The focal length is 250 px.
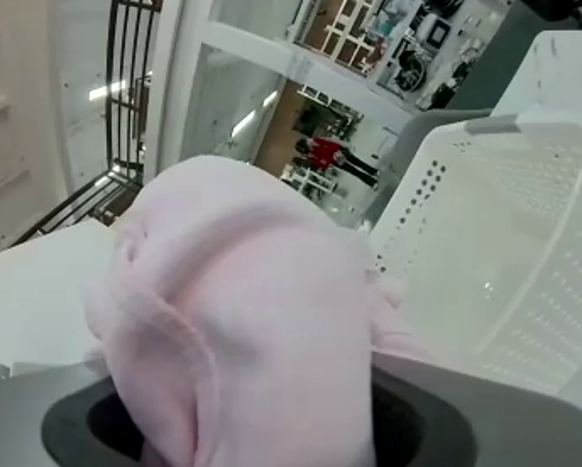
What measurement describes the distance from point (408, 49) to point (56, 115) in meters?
5.139

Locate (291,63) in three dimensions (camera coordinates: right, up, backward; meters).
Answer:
(0.044, 1.561, -2.090)

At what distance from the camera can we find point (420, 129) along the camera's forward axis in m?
0.857

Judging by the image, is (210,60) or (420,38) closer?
(420,38)

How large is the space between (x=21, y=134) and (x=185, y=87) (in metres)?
4.063

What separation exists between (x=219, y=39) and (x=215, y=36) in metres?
0.051

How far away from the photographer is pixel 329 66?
2076mm

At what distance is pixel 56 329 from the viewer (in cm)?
81.8

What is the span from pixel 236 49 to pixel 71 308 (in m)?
2.475

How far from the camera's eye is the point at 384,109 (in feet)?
7.275

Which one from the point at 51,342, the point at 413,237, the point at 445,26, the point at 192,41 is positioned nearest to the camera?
the point at 413,237

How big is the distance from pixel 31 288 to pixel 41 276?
8.4cm

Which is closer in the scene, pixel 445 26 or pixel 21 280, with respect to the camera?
pixel 21 280

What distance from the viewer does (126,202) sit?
11.862 ft

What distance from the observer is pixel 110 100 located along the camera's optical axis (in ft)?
9.046

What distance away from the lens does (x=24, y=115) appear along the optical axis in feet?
9.284

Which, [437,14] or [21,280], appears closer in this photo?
[21,280]

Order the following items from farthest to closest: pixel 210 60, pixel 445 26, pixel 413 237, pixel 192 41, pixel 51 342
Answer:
pixel 210 60, pixel 192 41, pixel 445 26, pixel 51 342, pixel 413 237

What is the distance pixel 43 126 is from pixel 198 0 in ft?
12.131

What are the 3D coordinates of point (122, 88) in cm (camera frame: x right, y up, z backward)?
(-226.8, 200.2, -274.3)

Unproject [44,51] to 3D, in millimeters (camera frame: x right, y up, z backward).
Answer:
(-3426, 2615, -2127)

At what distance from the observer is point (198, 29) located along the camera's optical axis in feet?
6.429

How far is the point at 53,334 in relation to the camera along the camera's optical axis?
797 millimetres
